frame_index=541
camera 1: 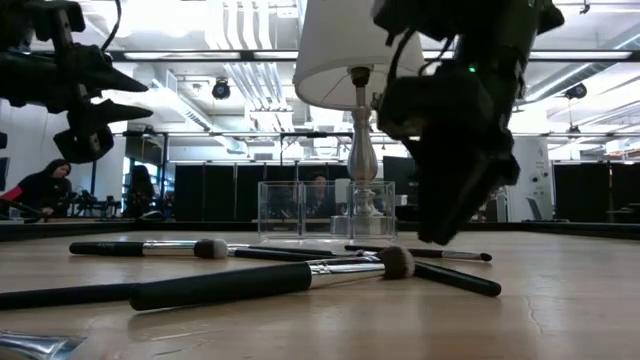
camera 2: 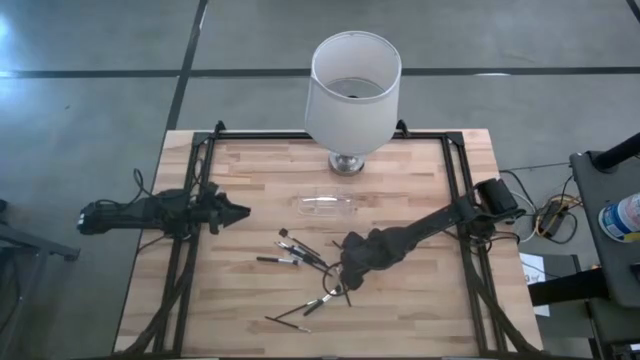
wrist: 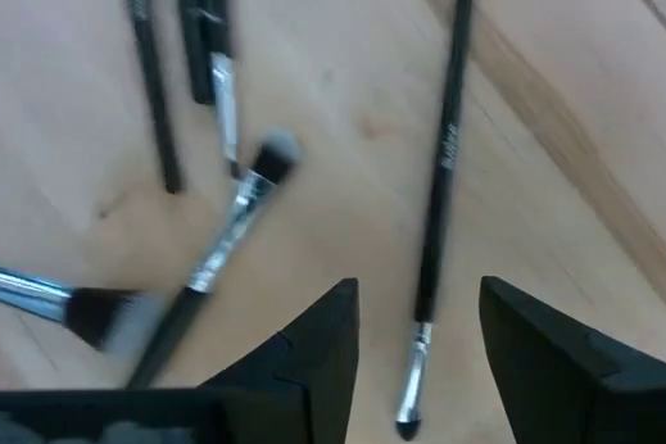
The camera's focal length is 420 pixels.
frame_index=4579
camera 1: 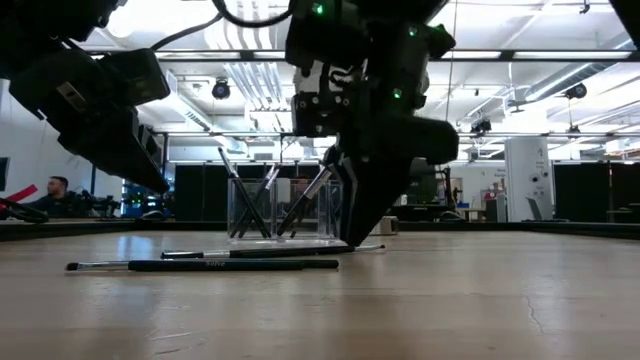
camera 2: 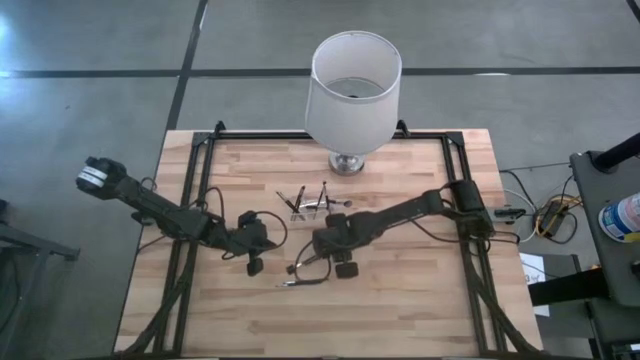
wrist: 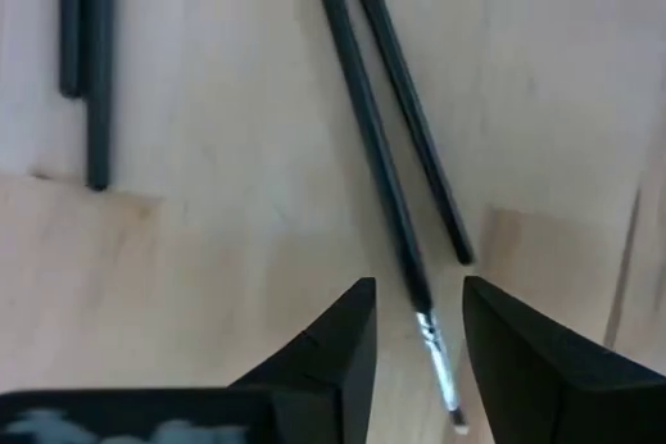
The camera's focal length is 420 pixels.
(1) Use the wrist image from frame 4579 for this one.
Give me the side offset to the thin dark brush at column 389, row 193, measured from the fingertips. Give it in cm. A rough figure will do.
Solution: 1 cm to the left
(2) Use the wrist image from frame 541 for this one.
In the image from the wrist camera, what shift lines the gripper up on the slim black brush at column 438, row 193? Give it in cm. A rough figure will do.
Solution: 0 cm to the right, 2 cm up
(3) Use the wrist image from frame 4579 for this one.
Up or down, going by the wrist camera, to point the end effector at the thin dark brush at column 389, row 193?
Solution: up
